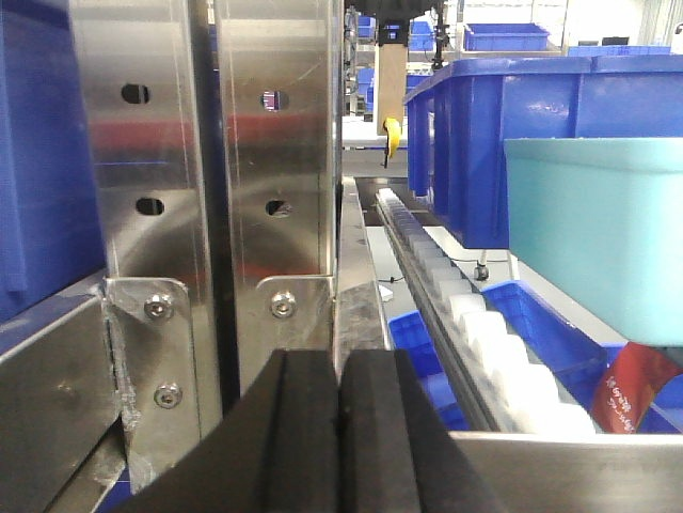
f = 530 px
The spot at pixel 156,169 is how far from the camera in millimetres?
233

camera to the spot at pixel 153,67 distance pls
Use millimetres.
223

Are the camera and the spot at pixel 388,413 separated by more than 60 millimetres? Answer yes or no.
Yes

Tell me the distance from the viewpoint to the spot at pixel 512,144. Use millimetres.
457

